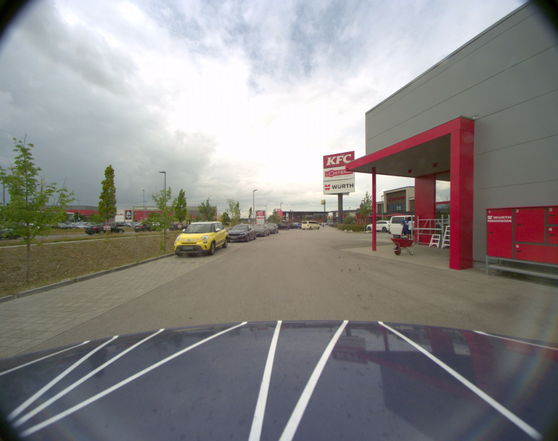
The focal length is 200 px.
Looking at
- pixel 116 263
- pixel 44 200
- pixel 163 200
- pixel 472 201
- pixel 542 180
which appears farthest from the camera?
pixel 163 200

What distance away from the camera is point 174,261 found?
28.6 ft

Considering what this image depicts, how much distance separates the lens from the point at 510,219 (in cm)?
453

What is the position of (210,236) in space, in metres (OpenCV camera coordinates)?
(-3.42, 0.69, 9.69)

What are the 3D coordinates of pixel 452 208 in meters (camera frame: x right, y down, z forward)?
(4.93, -0.41, 5.59)

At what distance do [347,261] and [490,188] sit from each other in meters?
4.65

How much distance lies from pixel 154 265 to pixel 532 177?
39.5 feet

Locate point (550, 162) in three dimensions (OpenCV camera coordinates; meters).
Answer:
(6.01, -1.34, 4.35)

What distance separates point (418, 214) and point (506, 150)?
276 inches

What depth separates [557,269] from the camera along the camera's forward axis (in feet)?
12.8

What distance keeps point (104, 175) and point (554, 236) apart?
93.1 feet

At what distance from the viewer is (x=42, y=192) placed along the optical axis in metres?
7.69

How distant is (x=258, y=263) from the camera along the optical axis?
801cm

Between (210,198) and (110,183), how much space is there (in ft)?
31.5

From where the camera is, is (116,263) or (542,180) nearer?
(542,180)

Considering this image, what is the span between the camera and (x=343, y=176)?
5078 cm

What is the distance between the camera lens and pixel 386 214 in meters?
45.8

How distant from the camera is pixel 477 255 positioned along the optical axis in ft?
18.4

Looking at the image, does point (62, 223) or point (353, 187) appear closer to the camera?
point (62, 223)

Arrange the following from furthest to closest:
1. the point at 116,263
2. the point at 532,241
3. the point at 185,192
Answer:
1. the point at 185,192
2. the point at 116,263
3. the point at 532,241

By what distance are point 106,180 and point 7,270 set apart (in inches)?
536

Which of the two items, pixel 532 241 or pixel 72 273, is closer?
pixel 532 241

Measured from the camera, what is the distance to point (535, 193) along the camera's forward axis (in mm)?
4570
